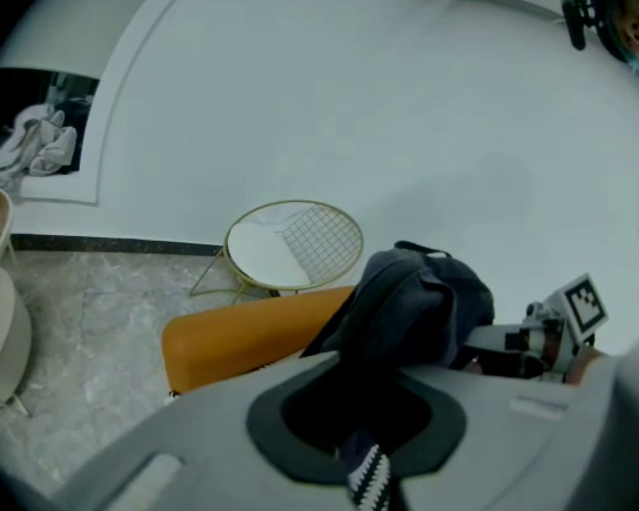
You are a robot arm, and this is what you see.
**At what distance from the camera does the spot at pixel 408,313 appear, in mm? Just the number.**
82

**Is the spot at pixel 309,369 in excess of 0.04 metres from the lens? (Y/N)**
Y

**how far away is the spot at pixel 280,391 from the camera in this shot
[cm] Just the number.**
6.1

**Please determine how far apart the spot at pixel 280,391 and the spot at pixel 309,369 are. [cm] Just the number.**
2.0

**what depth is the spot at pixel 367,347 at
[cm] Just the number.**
8.5

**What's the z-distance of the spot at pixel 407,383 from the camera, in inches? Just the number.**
2.4

